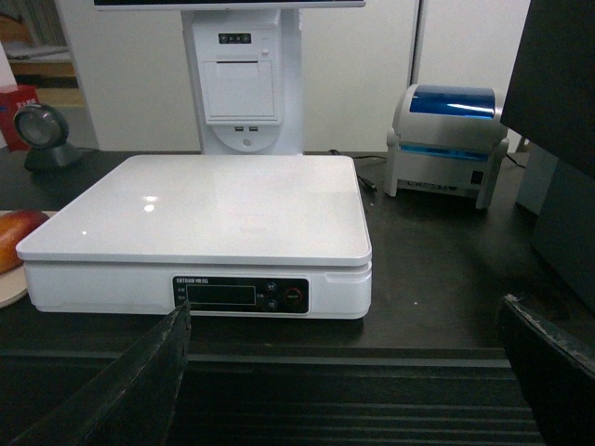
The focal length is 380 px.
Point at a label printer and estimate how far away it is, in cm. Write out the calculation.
Pixel: (448, 140)
Endpoints: (388, 134), (506, 152)
Apparent size = √((506 - 388)² + (152 - 134)²) = 119 px
True size ≈ 18.3 cm
Depth = focal length × true size / apparent size = 380 × 18.3 / 119 = 58.4 cm
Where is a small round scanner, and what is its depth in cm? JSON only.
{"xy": [41, 135], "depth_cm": 76.7}
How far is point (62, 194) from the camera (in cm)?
69.4
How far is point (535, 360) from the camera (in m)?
0.082
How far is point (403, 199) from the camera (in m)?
0.658
